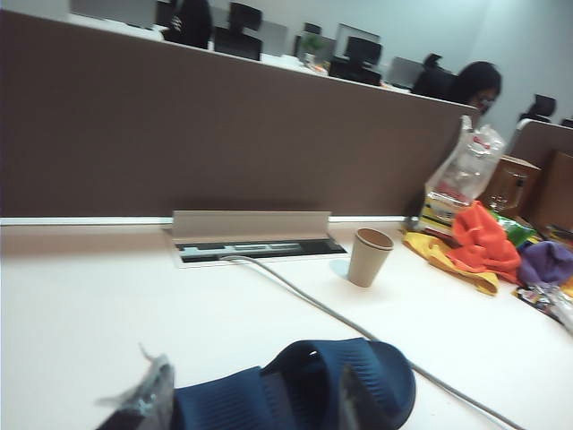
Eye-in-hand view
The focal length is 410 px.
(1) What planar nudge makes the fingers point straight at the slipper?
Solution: Right: 6 millimeters, down: 325 millimeters
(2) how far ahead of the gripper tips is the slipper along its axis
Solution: 245 millimeters
